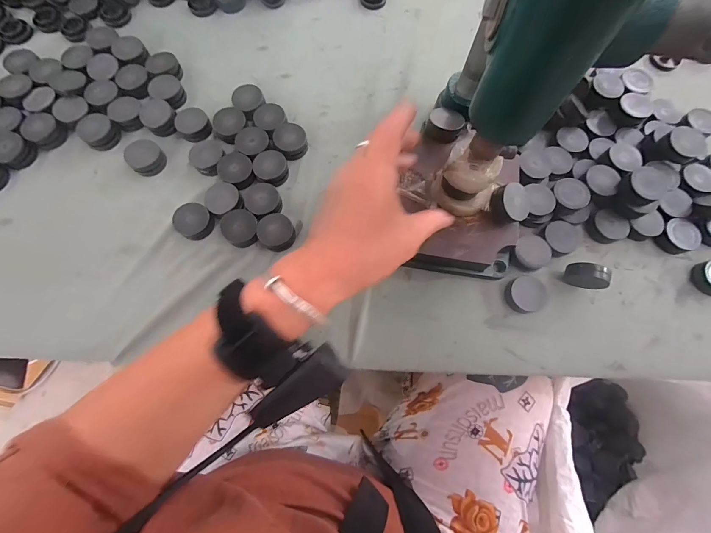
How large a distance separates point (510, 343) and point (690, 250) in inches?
8.31

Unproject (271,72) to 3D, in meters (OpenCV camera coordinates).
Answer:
(-0.097, -0.225, 0.355)

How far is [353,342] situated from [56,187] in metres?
0.333

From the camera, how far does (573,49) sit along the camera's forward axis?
13.6cm

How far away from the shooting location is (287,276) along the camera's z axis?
193 millimetres

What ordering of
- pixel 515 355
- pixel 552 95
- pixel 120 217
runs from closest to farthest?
pixel 552 95 < pixel 515 355 < pixel 120 217

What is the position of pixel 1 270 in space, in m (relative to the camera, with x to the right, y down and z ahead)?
(-0.336, 0.004, 0.291)

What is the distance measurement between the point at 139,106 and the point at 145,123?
0.078 ft

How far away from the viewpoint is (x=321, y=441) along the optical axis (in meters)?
0.354

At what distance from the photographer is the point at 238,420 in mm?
341

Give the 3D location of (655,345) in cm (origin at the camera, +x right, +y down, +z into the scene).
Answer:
(27.6, 7.3, 28.2)

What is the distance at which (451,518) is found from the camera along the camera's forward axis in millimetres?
295

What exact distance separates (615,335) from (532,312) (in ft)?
0.255

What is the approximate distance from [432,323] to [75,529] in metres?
0.254

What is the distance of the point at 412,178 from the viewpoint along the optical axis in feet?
0.930

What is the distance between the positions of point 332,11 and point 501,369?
0.453 metres

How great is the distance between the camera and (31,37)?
1.173ft

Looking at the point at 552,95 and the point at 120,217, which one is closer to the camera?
the point at 552,95

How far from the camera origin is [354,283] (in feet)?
0.652

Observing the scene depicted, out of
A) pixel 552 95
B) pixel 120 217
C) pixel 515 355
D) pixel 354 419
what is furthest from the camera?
pixel 354 419

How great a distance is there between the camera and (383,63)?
366mm

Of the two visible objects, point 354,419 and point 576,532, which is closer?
point 576,532
